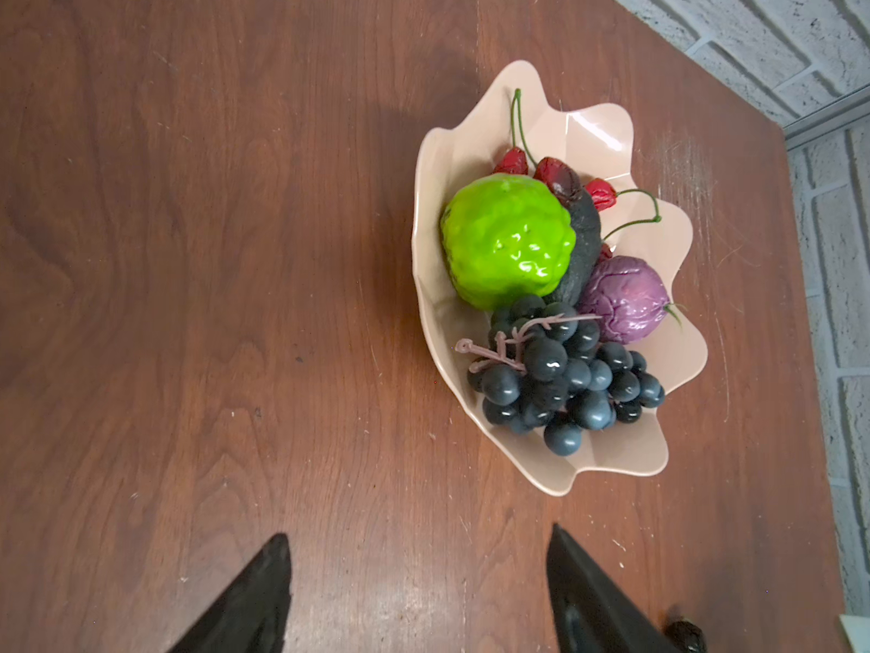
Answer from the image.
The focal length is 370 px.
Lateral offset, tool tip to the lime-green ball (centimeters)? right: 5.1
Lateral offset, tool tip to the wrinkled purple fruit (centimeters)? right: 14.2
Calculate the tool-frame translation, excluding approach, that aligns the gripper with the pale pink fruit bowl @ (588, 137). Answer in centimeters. right: 13.6 and up: 9.0
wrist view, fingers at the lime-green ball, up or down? up
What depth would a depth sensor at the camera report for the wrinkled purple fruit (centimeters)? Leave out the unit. 25.3
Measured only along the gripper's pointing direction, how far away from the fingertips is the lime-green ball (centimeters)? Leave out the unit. 14.7
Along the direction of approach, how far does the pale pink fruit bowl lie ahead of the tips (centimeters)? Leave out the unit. 26.5
